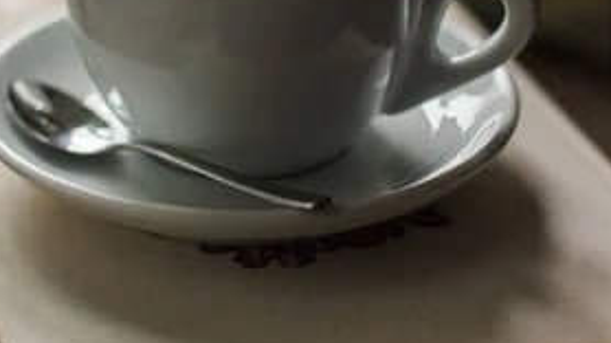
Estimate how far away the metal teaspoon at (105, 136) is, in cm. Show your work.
Edges: (8, 85), (319, 212)
Actual size parallel to the image plane ≈ 11.4 cm
Size in the image = √((319 - 8)² + (212 - 85)²) = 336 px
Focal length ≈ 1630 px
Distance from the camera = focal length · actual size / size in the image = 1630 · 11.4 / 336 = 55.3 cm
